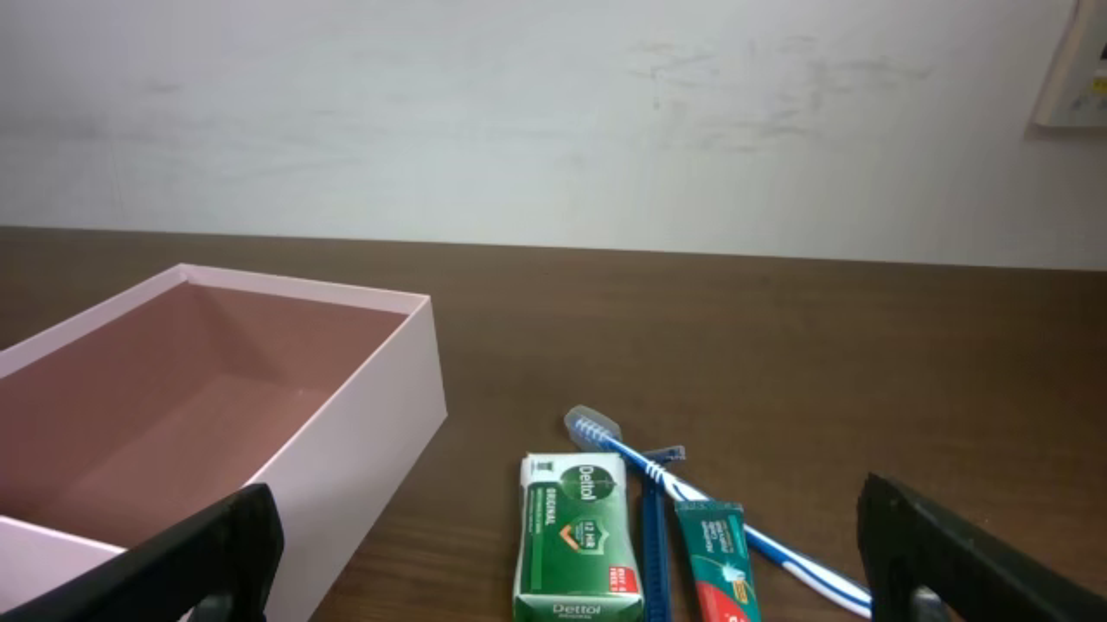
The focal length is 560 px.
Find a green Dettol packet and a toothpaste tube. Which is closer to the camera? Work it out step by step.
Green Dettol packet: pixel (578, 584), depth ~ 23.6 cm
Toothpaste tube: pixel (710, 519), depth ~ 28.0 cm
Comparison: 23.6 < 28.0
Closer to the camera: green Dettol packet
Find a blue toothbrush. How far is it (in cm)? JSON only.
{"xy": [594, 431], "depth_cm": 33.4}
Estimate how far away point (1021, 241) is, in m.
0.565
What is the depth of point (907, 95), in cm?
51.7
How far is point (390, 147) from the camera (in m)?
0.608
